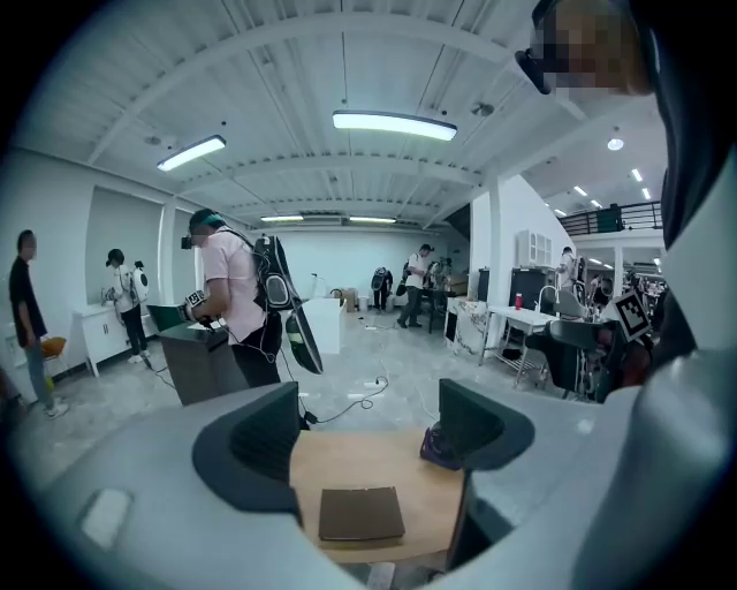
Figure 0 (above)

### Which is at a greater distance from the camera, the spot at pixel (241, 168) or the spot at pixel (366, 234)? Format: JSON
{"answer": "spot at pixel (366, 234)"}

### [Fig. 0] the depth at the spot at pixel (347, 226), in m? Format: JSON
{"answer_m": 4.58}

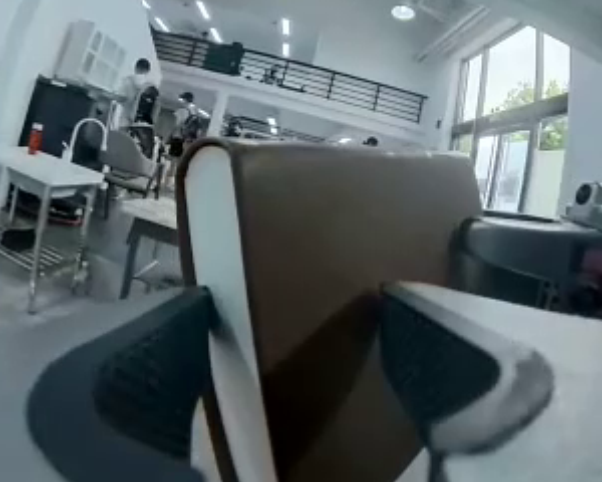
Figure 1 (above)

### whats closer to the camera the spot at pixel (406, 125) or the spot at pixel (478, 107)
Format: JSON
{"answer": "spot at pixel (478, 107)"}

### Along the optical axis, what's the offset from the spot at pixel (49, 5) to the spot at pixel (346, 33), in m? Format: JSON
{"answer_m": 4.96}

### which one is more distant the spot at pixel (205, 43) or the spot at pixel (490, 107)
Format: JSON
{"answer": "spot at pixel (205, 43)"}

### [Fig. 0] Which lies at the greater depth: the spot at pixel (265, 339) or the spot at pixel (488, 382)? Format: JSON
{"answer": "spot at pixel (488, 382)"}

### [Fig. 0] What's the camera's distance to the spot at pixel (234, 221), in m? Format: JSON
{"answer_m": 3.86}

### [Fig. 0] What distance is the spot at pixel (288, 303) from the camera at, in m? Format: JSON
{"answer_m": 0.76}

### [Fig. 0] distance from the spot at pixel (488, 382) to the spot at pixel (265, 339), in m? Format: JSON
{"answer_m": 2.14}

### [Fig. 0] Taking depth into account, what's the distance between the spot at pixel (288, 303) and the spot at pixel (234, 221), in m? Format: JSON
{"answer_m": 5.09}

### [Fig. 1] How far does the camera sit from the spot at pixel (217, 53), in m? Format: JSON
{"answer_m": 6.40}

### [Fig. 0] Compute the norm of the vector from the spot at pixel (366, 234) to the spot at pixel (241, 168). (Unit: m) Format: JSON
{"answer_m": 3.49}

